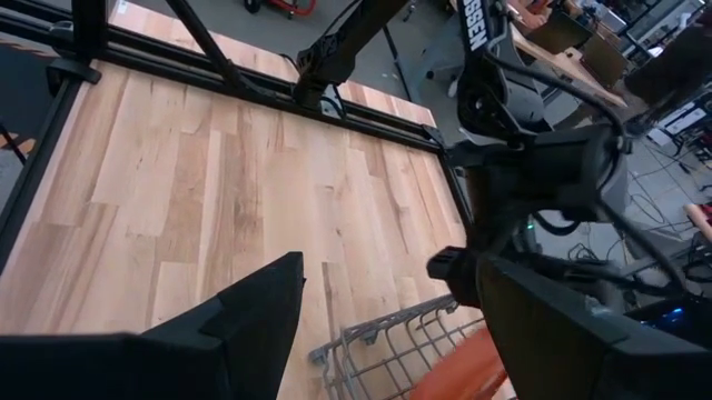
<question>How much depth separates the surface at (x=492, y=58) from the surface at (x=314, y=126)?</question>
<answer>approx. 0.408 m</answer>
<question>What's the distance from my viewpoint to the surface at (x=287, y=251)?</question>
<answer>approx. 0.539 m</answer>
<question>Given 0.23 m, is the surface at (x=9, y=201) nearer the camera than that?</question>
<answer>nope</answer>
